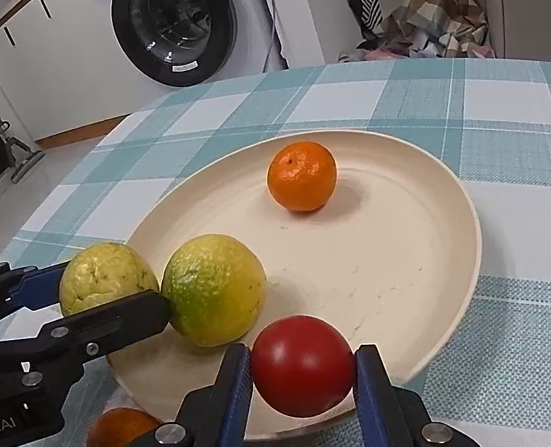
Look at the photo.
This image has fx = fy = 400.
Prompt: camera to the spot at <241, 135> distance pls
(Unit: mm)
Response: 354

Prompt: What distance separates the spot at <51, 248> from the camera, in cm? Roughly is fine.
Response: 33

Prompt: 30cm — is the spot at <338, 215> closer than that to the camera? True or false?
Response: True.

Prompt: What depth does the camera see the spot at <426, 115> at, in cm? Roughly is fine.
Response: 29

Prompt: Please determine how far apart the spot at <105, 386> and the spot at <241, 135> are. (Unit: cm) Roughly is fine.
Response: 24

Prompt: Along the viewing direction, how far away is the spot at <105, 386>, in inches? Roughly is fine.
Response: 8

